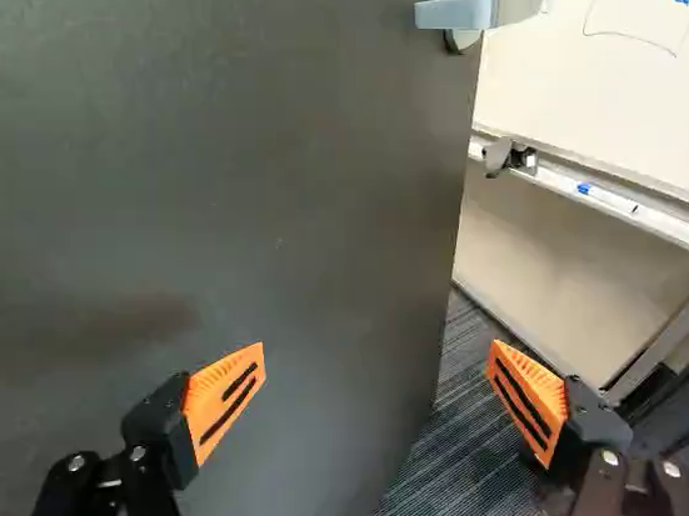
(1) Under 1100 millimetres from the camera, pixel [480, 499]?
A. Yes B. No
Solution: A
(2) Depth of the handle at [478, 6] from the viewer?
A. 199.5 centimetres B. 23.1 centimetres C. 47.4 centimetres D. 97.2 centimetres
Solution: B
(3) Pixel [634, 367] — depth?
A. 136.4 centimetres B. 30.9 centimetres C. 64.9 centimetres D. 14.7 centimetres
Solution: C
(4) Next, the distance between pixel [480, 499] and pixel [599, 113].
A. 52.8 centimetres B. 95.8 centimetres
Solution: B
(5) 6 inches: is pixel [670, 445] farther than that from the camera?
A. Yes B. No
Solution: A
